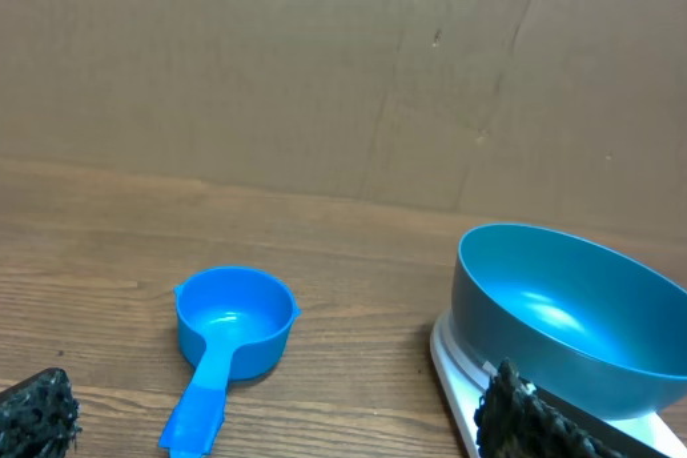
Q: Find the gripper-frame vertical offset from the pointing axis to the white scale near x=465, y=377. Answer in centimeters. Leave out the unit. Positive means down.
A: +15.6
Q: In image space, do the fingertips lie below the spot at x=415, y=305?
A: yes
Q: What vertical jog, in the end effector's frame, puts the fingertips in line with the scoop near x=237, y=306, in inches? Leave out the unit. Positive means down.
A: +5.4
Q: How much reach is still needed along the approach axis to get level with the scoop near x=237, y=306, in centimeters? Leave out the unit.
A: 22.9
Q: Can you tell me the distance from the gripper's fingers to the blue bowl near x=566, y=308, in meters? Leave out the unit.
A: 0.363
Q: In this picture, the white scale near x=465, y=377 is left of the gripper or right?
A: right
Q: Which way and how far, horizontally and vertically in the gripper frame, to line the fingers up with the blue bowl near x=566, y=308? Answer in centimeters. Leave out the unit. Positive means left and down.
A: [-23.9, +14.1]
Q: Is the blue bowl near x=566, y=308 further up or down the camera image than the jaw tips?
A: up
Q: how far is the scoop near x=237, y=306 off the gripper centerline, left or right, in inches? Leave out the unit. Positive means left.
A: +1.6
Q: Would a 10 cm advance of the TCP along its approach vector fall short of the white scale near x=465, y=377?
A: yes
